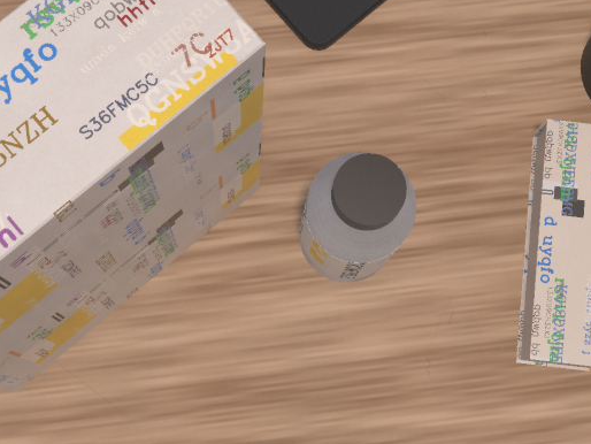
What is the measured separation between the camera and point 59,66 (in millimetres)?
354

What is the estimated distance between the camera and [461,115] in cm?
58.6

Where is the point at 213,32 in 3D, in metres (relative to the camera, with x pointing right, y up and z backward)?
(-0.026, 0.060, -0.358)

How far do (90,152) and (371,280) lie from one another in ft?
0.81

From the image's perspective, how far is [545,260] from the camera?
54.5 cm

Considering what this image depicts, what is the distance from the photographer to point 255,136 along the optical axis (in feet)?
1.52

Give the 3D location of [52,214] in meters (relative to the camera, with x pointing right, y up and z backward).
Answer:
(-0.074, 0.002, -0.346)

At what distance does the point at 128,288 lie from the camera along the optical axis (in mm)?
537

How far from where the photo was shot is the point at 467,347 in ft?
1.85

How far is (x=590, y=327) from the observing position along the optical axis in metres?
0.54

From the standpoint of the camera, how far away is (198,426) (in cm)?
55.1

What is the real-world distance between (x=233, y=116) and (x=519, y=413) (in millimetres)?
240
